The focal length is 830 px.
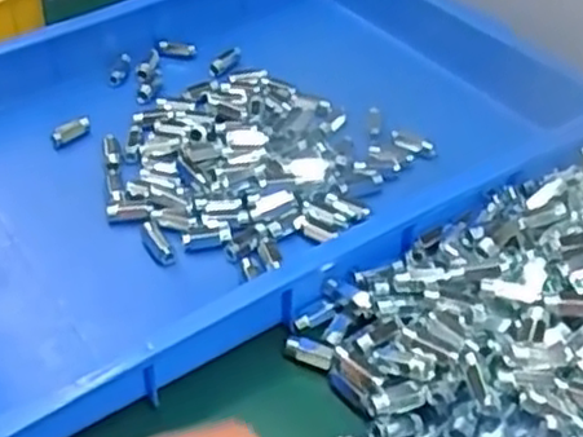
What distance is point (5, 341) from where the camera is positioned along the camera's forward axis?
41.9 centimetres

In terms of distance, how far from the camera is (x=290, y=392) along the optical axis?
1.339 feet

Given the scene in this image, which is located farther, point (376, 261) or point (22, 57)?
point (22, 57)

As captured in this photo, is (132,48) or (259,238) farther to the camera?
(132,48)

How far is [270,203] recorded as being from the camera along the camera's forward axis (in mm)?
487

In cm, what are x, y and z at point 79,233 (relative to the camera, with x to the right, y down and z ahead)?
(-12.3, 0.9, 47.2)

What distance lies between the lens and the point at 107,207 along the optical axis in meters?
0.480

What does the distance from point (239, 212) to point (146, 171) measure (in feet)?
0.219

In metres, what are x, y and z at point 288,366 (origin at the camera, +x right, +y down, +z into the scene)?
(-0.002, 0.073, 0.418)

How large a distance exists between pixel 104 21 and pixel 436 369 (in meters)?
0.347

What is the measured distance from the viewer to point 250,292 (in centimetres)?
39.6

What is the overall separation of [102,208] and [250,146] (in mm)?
104

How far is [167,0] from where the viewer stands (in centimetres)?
61.0

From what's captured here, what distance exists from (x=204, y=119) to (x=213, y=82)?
4.3 centimetres

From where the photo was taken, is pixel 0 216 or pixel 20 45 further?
pixel 20 45

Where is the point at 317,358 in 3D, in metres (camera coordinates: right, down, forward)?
(0.012, 0.068, 0.415)

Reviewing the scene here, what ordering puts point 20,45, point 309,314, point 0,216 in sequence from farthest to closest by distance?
1. point 20,45
2. point 0,216
3. point 309,314

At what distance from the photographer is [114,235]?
1.564ft

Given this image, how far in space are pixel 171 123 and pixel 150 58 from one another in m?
0.085

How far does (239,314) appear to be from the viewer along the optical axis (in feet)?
1.295

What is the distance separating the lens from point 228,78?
22.87 inches

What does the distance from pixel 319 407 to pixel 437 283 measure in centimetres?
8.5

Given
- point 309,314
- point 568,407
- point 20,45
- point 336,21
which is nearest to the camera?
point 568,407
